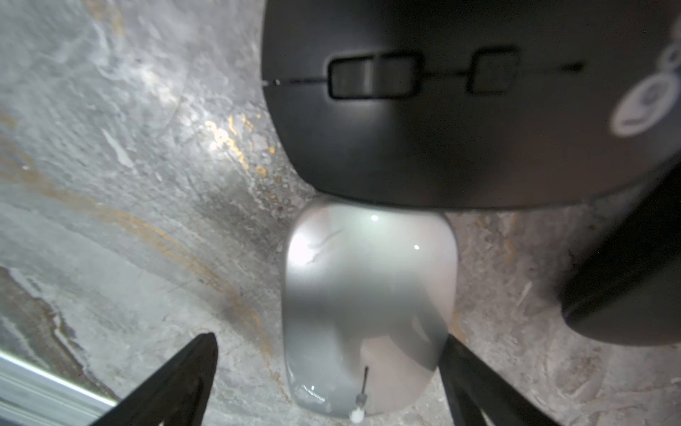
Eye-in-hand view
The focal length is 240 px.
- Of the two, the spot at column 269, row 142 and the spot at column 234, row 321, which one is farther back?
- The spot at column 234, row 321.
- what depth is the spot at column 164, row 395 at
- 6.0 cm.
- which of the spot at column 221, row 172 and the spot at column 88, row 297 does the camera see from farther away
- The spot at column 88, row 297.
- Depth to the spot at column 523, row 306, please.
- 10.5 cm.
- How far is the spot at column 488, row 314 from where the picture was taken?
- 10.7 cm.
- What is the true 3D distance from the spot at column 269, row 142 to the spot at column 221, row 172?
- 1.8 cm.
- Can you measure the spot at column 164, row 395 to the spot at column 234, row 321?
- 4.4 cm.
